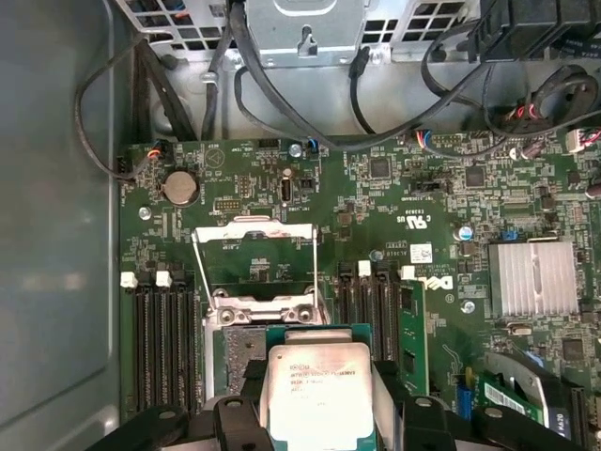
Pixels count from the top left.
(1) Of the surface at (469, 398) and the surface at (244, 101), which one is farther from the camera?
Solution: The surface at (244, 101), by depth.
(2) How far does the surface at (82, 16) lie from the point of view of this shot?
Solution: Roughly 8.0 in from the viewpoint.
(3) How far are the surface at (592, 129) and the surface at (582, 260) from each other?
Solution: The distance is about 3.2 in.
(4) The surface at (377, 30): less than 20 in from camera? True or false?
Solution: true
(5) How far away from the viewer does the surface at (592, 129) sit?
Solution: Around 8.8 in.
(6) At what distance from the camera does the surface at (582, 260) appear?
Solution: The surface at (582, 260) sits about 8.8 in away.
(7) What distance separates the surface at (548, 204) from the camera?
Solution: Depth: 8.8 in.
